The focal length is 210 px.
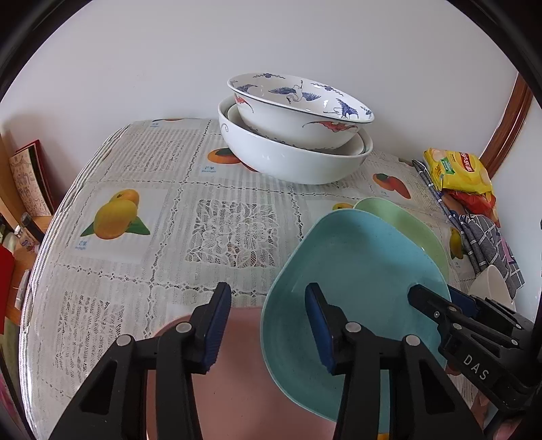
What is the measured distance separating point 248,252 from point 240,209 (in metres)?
0.05

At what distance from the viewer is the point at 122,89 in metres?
0.23

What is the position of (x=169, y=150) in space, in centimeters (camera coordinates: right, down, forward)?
(-13.4, -11.6, 24.5)

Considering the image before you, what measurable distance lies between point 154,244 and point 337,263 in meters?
0.15

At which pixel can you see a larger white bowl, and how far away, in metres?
[291, 162], 0.183 metres

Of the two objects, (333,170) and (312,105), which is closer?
(333,170)

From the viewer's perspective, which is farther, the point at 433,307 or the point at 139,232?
the point at 139,232

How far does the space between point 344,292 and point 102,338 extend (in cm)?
18.9

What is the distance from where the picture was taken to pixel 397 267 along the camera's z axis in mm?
144

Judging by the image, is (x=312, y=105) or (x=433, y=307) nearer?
(x=433, y=307)

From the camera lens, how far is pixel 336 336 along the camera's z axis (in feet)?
0.23

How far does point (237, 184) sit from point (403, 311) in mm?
206

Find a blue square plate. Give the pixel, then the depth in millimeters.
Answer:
(359, 264), 143 millimeters

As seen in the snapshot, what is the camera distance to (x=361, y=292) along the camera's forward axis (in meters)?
0.14

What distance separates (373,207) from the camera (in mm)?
208

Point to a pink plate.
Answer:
(237,372)

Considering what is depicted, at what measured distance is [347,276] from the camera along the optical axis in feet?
0.45

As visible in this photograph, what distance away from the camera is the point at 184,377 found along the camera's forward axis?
0.05m

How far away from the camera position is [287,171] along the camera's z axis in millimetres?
196

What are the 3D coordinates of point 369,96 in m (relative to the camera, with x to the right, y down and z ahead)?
(0.190, -0.260, 0.293)

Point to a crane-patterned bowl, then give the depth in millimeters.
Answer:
(298, 112), 156 millimeters
